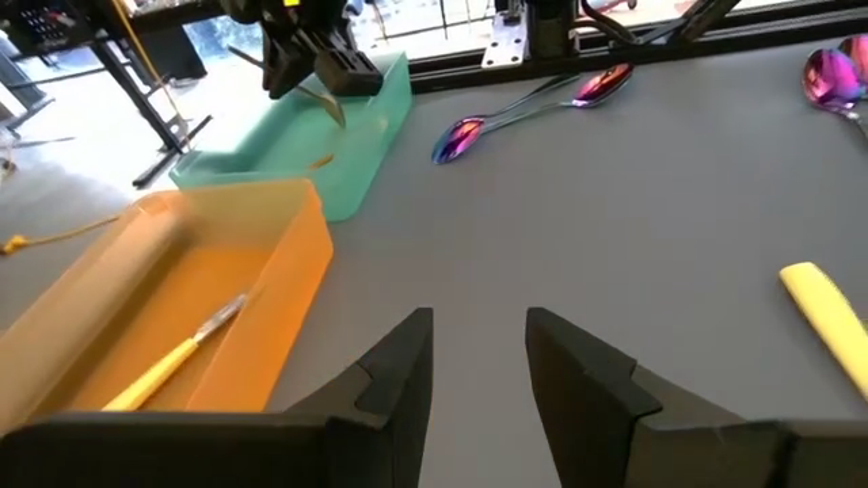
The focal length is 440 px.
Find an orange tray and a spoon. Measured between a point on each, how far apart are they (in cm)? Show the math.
Orange tray: pixel (204, 244), depth ≈ 42.4 cm
Spoon: pixel (475, 126), depth ≈ 44.9 cm
Difference across the image ≈ 29.1 cm
Depth difference = 44.9 - 42.4 = 2.5 cm
Total distance = √(difference across the image² + depth difference²) = √(29.1² + 2.5²) = 29.2 cm
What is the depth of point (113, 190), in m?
2.51
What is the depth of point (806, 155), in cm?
33.7
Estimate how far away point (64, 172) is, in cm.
282.5
